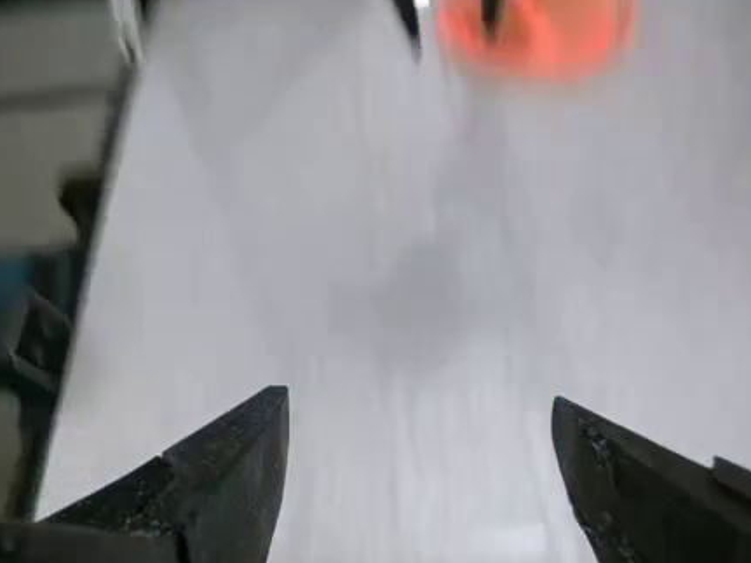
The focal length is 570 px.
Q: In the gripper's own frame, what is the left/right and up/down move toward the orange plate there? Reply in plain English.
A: Roughly 134 mm right and 107 mm up.
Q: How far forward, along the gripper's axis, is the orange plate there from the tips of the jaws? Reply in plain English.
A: 406 mm more.
